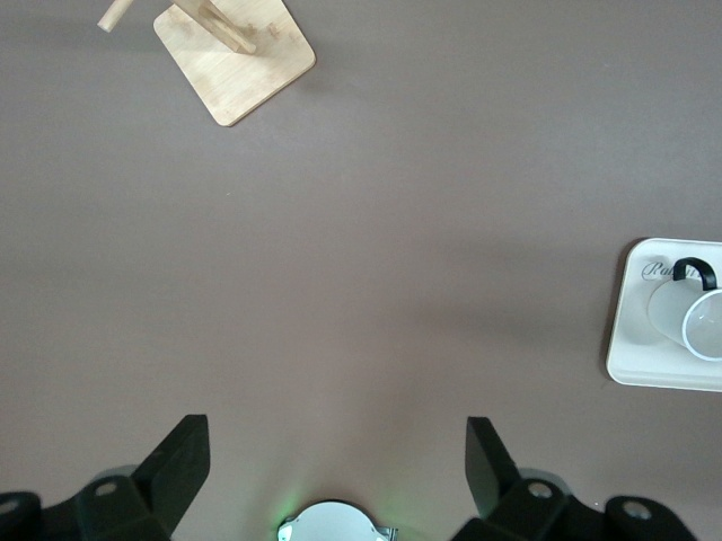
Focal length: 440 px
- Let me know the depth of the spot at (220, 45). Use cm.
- 57.8 cm.
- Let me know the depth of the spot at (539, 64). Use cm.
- 57.1 cm.
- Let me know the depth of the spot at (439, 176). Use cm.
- 60.8 cm.
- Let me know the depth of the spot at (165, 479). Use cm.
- 12.0 cm.
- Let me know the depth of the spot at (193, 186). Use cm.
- 62.7 cm.
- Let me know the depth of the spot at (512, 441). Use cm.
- 68.8 cm.
